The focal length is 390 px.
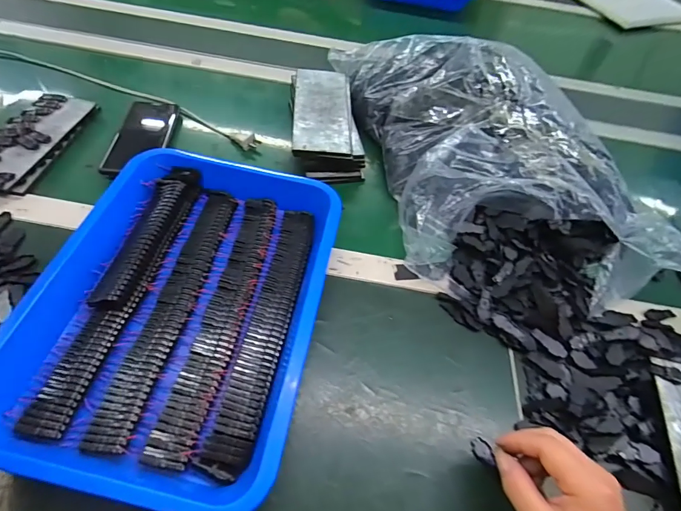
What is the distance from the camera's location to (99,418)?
12.94 inches

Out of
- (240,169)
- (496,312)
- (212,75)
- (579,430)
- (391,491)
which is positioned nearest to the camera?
(391,491)

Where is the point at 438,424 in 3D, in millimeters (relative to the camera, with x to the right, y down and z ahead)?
(92, 159, 375)

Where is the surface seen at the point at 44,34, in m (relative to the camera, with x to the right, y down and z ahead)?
(-0.550, -0.410, 0.696)

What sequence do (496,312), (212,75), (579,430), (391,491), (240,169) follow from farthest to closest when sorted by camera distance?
(212,75) → (240,169) → (496,312) → (579,430) → (391,491)

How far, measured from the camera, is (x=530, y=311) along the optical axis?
1.469 feet

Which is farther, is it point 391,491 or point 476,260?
point 476,260

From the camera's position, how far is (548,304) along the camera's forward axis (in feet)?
1.478

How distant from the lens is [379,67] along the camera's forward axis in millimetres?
624

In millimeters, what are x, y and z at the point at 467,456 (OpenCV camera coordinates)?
(115, 185, 366)

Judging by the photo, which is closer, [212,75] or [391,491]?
[391,491]

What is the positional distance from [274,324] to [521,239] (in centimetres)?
33.1

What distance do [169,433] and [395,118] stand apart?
1.641 ft

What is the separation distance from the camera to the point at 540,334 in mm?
440

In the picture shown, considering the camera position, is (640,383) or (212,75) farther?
(212,75)

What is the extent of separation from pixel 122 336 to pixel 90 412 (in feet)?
0.238

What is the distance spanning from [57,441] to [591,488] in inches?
16.10

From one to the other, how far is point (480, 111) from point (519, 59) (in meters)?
0.154

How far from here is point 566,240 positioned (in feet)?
1.708

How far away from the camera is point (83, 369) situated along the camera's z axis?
0.345 m

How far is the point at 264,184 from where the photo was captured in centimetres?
50.1

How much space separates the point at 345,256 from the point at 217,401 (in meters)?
0.221

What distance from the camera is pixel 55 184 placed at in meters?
0.499
